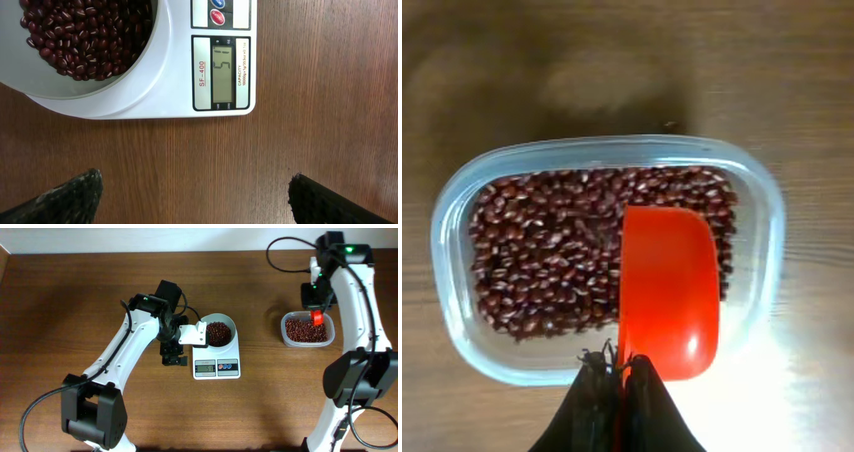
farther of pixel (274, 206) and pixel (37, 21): Pixel (274, 206).
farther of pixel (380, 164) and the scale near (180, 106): Pixel (380, 164).
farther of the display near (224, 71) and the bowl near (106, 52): The display.
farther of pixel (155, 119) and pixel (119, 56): Pixel (155, 119).
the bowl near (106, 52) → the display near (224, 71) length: 10.2cm.
